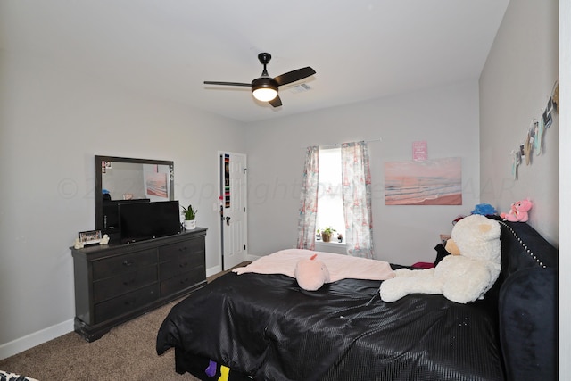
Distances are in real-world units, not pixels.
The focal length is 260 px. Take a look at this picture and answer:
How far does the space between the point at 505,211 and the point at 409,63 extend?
1721mm

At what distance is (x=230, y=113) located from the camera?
4520 millimetres

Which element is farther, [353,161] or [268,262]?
[353,161]

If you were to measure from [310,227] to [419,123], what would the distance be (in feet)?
7.32

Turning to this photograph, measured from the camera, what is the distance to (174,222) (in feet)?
11.5

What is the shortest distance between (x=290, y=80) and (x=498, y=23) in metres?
1.75

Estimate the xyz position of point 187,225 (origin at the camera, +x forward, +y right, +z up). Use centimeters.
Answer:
(378, -142, -51)

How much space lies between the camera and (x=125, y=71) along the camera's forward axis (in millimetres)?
2816

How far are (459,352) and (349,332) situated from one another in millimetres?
515

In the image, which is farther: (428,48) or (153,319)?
(153,319)

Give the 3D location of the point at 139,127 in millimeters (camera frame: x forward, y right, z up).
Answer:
(3422, -1925, 836)

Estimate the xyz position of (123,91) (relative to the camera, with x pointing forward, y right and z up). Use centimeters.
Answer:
(326, -204, 124)

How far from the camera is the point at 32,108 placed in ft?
8.24

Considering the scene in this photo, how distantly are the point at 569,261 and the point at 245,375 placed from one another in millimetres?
1775

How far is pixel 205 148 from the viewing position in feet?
14.2

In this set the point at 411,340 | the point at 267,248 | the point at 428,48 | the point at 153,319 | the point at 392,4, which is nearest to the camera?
the point at 411,340

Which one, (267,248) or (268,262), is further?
(267,248)

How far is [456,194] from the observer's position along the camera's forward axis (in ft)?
10.9

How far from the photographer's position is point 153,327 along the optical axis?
2.78 meters

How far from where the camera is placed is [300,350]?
151 centimetres

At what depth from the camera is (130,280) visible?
113 inches

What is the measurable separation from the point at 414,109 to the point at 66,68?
416cm

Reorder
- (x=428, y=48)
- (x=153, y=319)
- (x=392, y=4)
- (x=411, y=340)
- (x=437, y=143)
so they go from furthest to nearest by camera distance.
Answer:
(x=437, y=143)
(x=153, y=319)
(x=428, y=48)
(x=392, y=4)
(x=411, y=340)
